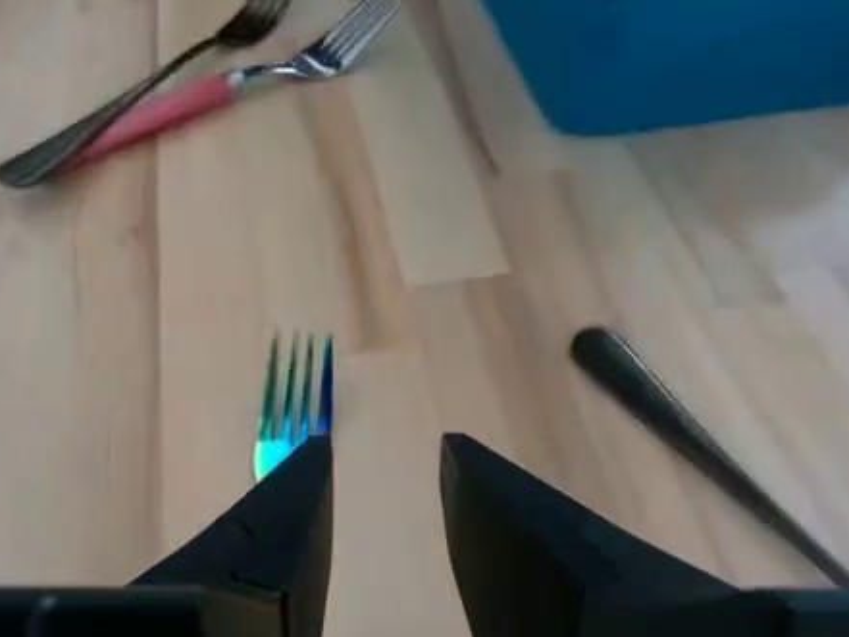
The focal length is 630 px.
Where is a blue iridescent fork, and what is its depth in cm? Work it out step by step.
Location: (289, 422)
Edges: (263, 404), (332, 412)
Span in pixels = √((332 - 263)² + (412 - 404)²) = 69 px
Physical span ≈ 2.3 cm
Distance from the camera = focal length · physical span / span in pixels = 630 · 2.3 / 69 = 21.0 cm
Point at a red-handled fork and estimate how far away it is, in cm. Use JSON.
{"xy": [324, 60], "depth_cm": 30.7}
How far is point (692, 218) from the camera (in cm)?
25.0
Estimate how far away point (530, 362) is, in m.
0.217
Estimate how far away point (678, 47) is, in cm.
23.9
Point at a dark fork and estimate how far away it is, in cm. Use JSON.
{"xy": [37, 164], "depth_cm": 26.3}
